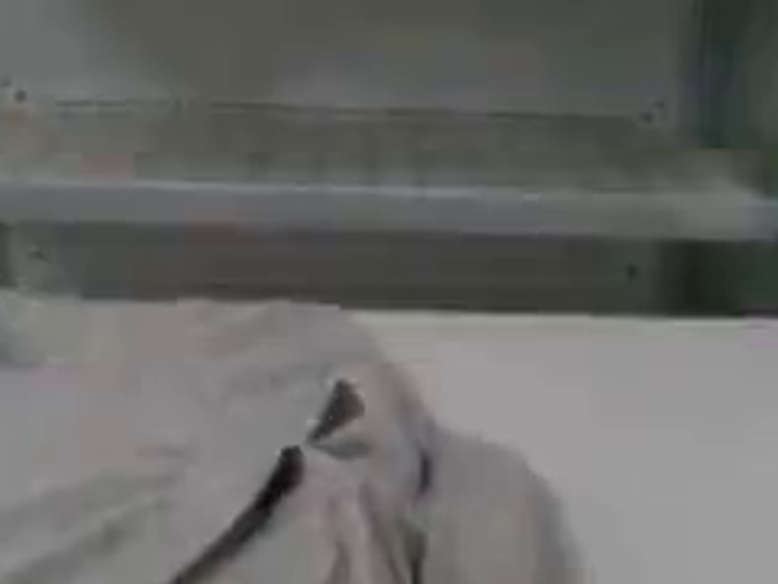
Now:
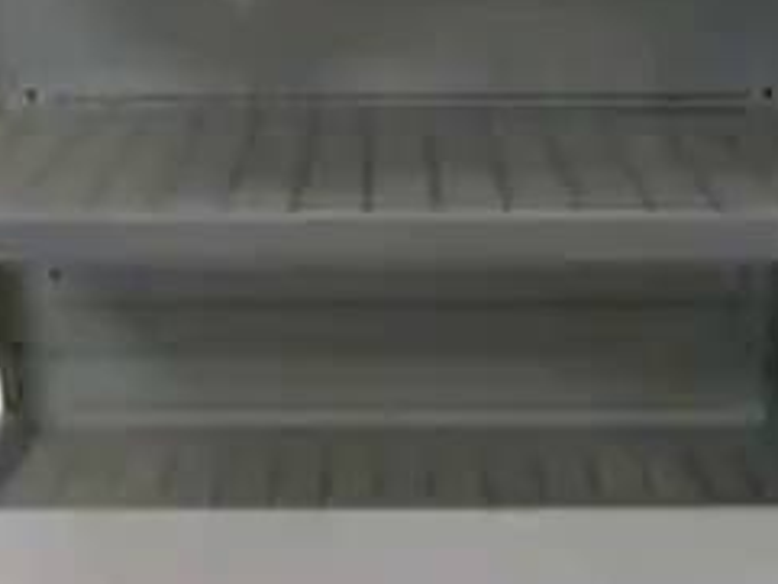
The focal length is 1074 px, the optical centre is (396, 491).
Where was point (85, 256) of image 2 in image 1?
[80, 215]
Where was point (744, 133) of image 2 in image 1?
[625, 145]
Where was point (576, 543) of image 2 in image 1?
[454, 329]
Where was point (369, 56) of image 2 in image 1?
[316, 73]
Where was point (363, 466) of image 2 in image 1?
hidden
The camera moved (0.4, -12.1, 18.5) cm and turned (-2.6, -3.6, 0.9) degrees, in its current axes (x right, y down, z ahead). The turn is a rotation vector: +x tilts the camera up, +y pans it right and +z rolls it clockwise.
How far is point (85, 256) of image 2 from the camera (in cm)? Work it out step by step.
Same point in image 1: (80, 215)
Lens distortion: small
With the camera's turn undone = (80, 215) rotated by (2.6, 3.6, -0.9) degrees = (144, 172)
Shift in y = 172 − 256 = -84 px
Pixels from centre = 172 − 491 = -319 px
Depth = (focal length × move down − pixels from centre × move ahead) / shift = (1074 × (-12.1) − (-319) × 18.5) / (-84) = (-12995.4 − (-5901.5)) / (-84) = -7093.9 / (-84) = 84.5 cm
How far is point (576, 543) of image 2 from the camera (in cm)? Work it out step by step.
Same point in image 1: (454, 329)
Lens distortion: small
With the camera's turn undone = (454, 329) rotated by (2.6, 3.6, -0.9) degrees = (520, 276)
Shift in y = 276 − 543 = -267 px
Pixels from centre = 276 − 491 = -215 px
Depth = (focal length × move down − pixels from centre × move ahead) / shift = (1074 × (-12.1) − (-215) × 18.5) / (-267) = (-12995.4 − (-3977.5)) / (-267) = -9017.9 / (-267) = 33.8 cm
